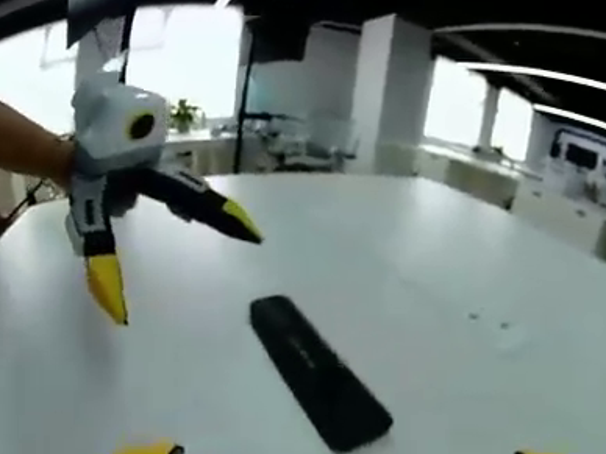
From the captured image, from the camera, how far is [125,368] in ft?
0.654

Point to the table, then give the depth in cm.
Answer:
(499, 297), 33.1 cm

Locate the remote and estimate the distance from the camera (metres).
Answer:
(319, 370), 0.199 metres

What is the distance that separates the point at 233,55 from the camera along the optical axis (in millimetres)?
3287

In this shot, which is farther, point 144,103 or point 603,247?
point 603,247

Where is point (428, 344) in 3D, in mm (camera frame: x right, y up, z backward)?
(104, -96, -247)

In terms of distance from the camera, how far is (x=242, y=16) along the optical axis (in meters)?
3.190

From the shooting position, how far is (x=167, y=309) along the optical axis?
272 mm

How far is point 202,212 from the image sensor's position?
290 mm

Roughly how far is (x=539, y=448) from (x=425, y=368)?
10.8 centimetres

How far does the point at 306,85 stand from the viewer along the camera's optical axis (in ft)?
12.470

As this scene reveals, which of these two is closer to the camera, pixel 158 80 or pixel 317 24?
pixel 158 80

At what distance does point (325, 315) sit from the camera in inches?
10.98

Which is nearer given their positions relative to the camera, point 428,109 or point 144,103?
point 144,103

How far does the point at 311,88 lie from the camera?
151.01 inches

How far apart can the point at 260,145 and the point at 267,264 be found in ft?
6.661

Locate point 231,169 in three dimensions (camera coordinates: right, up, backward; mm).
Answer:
(-478, 397, -2169)

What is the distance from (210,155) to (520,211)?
7.661 feet

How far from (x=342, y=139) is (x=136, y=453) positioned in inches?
136.39
